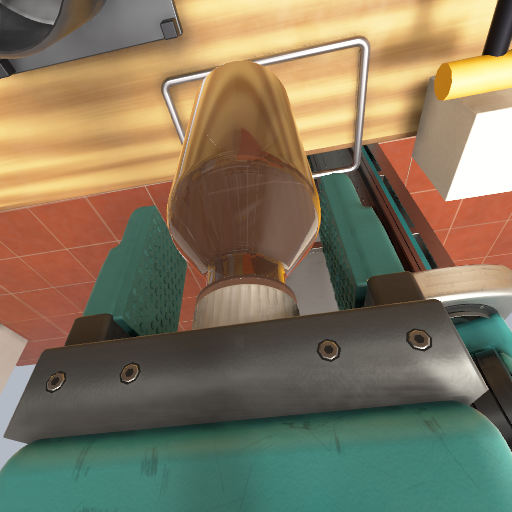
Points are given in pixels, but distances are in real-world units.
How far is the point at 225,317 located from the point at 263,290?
0.014 metres

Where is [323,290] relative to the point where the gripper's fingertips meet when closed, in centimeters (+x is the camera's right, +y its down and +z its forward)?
(21.1, 11.9, 78.3)

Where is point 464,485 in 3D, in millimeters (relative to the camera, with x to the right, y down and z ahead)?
(30, 34, 44)

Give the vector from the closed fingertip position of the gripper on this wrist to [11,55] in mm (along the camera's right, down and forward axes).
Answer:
(-204, -158, 126)

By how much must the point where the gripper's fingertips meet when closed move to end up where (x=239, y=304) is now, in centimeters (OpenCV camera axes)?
(0.0, 2.7, -4.9)

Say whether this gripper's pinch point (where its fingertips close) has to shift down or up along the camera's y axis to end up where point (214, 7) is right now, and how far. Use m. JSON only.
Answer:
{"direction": "up", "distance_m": 0.269}

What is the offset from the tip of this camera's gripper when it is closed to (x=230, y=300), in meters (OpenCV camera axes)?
(-0.002, 0.026, -0.048)

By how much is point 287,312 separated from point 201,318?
0.025 meters

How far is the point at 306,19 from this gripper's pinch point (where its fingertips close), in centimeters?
35.0

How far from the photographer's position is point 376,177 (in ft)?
2.992

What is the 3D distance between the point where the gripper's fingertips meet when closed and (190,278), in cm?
181.6

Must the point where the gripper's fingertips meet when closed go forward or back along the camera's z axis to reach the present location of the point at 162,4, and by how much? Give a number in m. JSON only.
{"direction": "forward", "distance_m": 0.197}

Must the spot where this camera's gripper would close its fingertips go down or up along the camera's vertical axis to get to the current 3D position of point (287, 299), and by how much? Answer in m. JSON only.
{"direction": "down", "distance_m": 0.026}

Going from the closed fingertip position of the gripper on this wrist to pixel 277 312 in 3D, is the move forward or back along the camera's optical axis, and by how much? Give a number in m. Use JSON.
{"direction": "back", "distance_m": 0.049}

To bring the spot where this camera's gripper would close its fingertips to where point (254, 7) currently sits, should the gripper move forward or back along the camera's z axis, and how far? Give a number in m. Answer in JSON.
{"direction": "forward", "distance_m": 0.211}

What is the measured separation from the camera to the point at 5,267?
5.740 ft

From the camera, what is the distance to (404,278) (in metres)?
0.075

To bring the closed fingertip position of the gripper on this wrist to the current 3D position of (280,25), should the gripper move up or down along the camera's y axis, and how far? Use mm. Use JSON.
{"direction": "up", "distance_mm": 260}

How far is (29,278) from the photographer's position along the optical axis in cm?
183.2
